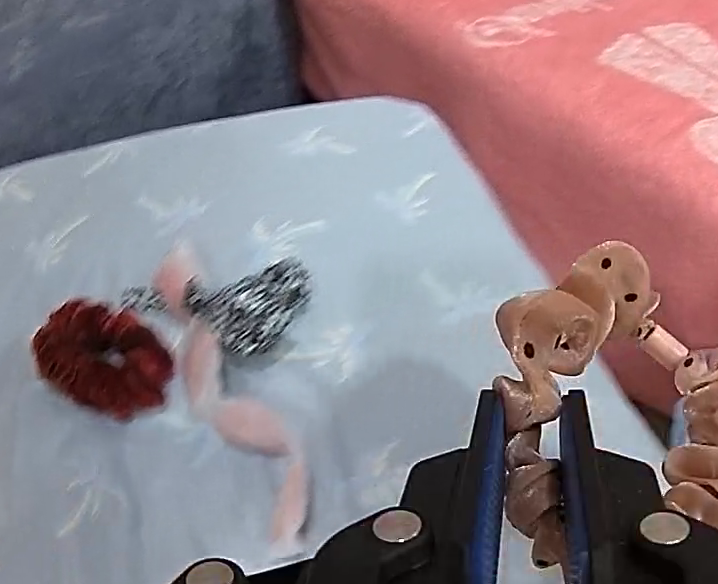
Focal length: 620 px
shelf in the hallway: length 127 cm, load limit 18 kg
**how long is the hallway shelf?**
the hallway shelf is 127 cm long.

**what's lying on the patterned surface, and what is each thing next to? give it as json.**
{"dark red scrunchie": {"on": "light blue surface", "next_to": "pink strip"}, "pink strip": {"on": "light blue surface", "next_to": ["dark red scrunchie", "black and white patterned piece"]}, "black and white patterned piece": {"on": "light blue surface", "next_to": "pink strip"}}

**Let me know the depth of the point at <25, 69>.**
54.3 centimetres

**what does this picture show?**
a gripper is holding a twisted tan thing with dark spots above a light blue patterned surface that has a few soft items lying on it.

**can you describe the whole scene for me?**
a black gripper with blue inner pads holds up a twisted, spotted tan item on the right. below it is a pale blue surface with white sprig-like marks, where a dark red scrunchie, a wavy pink strip and a black and white patterned piece are lying. behind that there's pink fabric on one side and dark blue-grey fabric on the other.

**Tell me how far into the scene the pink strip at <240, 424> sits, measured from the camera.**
31.2 centimetres

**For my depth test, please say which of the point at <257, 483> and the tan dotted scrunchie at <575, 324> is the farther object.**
the point at <257, 483>

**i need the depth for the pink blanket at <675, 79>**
46.8 centimetres

